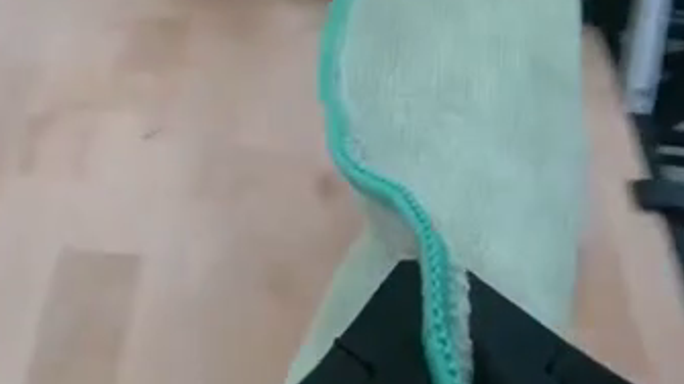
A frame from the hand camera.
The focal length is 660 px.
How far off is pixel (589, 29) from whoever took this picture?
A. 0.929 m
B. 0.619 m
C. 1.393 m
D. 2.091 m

B.

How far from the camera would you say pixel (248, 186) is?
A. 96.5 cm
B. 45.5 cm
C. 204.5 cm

B.

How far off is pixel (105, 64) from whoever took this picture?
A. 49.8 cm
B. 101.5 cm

A.

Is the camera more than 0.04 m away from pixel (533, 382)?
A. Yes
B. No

A.

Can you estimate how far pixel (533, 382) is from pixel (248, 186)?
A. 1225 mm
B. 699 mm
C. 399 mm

C.

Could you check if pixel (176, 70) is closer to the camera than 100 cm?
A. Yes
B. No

A.

